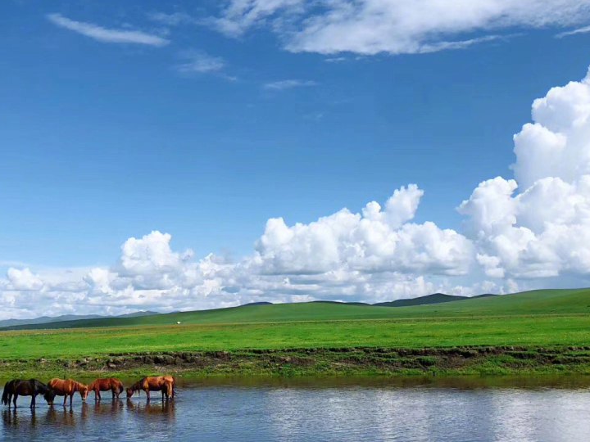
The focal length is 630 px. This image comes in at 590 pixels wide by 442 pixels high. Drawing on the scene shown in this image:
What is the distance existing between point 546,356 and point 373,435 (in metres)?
29.1

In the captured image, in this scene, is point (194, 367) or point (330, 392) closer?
point (330, 392)

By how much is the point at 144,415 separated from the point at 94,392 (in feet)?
32.1

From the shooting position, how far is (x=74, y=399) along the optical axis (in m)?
42.5

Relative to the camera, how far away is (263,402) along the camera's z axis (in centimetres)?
3688

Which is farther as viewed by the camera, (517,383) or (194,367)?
(194,367)

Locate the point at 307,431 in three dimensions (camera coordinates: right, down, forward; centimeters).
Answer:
(56, 952, 2806)

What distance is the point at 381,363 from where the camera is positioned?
52.1 m

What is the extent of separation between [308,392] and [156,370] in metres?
18.0

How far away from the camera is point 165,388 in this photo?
39024mm

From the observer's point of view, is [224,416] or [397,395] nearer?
[224,416]

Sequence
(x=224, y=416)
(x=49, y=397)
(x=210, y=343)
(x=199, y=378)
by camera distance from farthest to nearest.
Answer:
(x=210, y=343), (x=199, y=378), (x=49, y=397), (x=224, y=416)

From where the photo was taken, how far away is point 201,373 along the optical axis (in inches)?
2054

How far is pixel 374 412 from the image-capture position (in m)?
32.7

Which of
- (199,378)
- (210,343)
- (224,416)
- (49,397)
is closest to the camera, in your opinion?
(224,416)

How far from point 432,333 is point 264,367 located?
2358 centimetres

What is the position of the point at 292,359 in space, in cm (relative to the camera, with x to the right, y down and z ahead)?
(-20, 1205, 5398)

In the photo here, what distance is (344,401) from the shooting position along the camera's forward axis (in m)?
36.5

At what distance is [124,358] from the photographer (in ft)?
185

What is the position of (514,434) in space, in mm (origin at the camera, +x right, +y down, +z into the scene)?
(9133, 8957, 26498)

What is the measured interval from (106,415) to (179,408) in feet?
13.5

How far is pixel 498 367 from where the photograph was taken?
163 ft

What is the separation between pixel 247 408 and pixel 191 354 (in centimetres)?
2328
